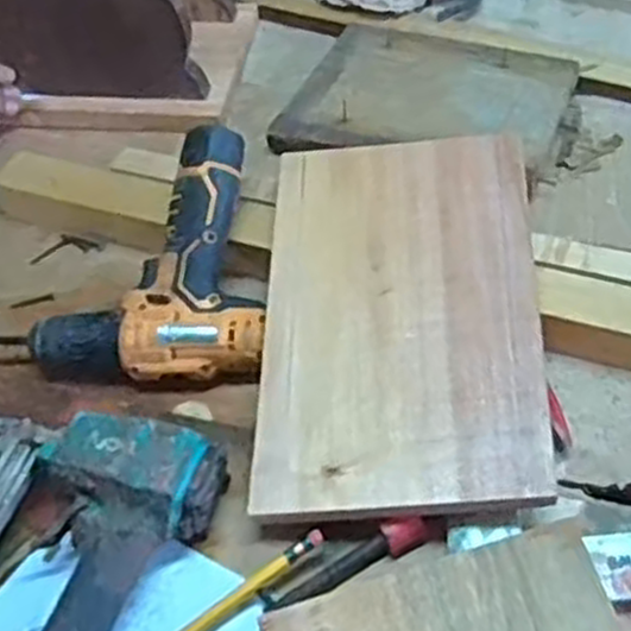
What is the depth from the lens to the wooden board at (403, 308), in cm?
66.8
